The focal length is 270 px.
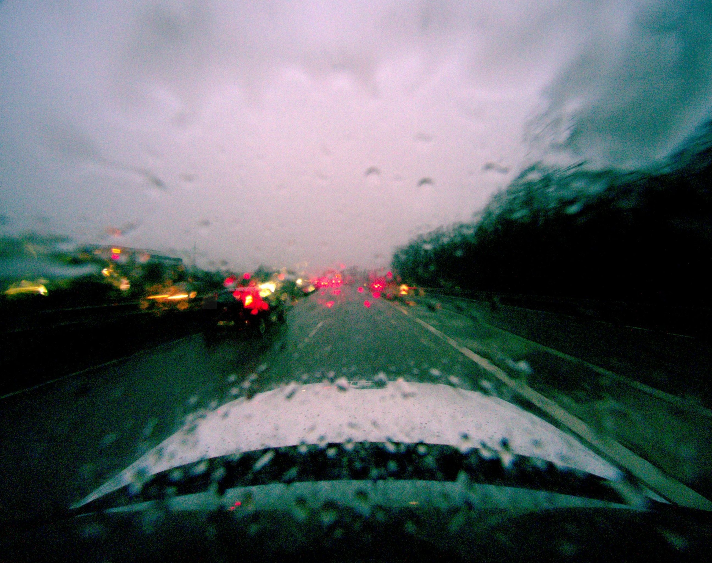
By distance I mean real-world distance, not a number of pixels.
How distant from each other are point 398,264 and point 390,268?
67 centimetres

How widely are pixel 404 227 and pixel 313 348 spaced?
53.6ft

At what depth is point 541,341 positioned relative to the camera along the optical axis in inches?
248

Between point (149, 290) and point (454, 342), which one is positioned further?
point (149, 290)

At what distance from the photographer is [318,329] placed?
8.62 m

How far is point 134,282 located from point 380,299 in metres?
21.9

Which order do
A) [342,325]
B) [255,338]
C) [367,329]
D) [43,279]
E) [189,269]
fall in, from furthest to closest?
[43,279]
[189,269]
[342,325]
[367,329]
[255,338]

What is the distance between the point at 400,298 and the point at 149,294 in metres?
23.3

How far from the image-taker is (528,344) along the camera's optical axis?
6255 millimetres

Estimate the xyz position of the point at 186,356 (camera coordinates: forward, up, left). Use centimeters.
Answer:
(597, -170, 392)

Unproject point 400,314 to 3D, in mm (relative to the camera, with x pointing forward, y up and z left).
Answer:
(20998, -2646, -3111)

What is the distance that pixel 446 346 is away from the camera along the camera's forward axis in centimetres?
602

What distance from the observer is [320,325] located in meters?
9.57

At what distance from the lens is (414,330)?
2070 centimetres

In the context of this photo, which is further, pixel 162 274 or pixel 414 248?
pixel 162 274

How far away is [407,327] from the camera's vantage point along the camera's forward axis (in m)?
20.8

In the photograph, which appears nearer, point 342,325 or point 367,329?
point 367,329

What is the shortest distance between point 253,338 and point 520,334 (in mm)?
7115

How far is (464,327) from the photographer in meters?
8.52

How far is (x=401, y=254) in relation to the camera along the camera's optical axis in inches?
830

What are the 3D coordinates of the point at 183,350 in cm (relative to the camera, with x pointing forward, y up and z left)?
(591, -153, 395)

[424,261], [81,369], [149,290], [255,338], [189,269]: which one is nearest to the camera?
[81,369]

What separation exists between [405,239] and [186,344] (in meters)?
17.3
